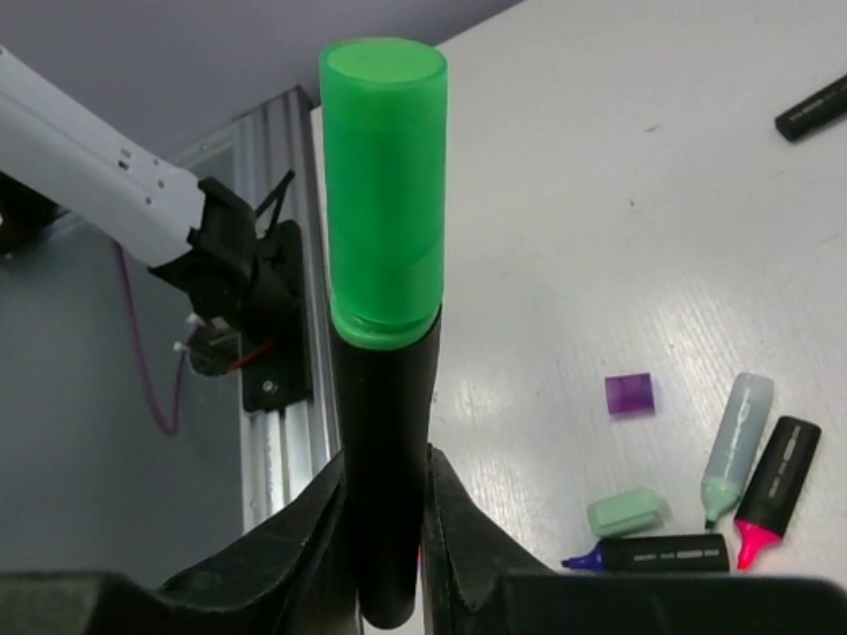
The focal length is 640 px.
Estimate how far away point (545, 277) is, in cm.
50.7
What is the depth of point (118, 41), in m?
0.653
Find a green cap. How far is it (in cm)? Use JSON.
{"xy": [385, 84], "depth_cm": 6.7}
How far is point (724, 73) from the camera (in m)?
0.506
